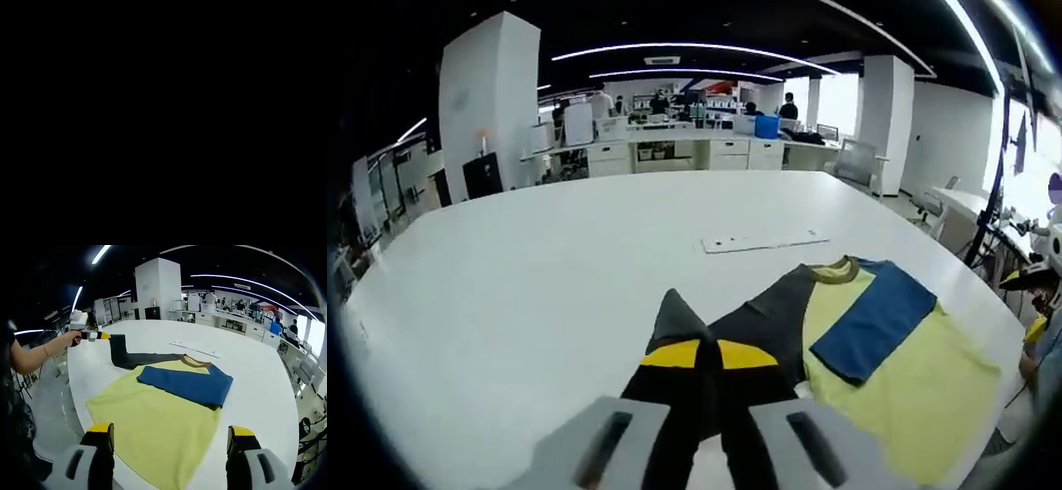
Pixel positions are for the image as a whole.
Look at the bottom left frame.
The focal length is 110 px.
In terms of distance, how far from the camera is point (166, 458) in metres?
0.17

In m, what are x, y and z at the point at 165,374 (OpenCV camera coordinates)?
(-0.013, -0.008, 0.378)

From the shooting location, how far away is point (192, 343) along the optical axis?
0.60 meters

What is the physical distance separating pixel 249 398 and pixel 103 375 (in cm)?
56.8

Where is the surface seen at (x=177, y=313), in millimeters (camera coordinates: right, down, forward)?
(232, -1812, 2770)

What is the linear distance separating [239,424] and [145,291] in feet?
10.96

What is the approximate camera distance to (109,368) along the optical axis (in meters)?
0.45

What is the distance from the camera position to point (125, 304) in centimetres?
508.1

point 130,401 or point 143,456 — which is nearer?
point 143,456

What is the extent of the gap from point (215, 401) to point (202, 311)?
238.0 cm

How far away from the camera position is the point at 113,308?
477.9 cm

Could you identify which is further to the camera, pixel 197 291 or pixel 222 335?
pixel 197 291

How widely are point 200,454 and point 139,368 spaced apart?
1.186 feet

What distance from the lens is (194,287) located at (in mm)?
4921

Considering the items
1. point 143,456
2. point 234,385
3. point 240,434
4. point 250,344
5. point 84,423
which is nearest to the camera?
point 240,434

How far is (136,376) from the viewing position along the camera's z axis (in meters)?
0.38

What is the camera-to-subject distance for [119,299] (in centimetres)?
467.6
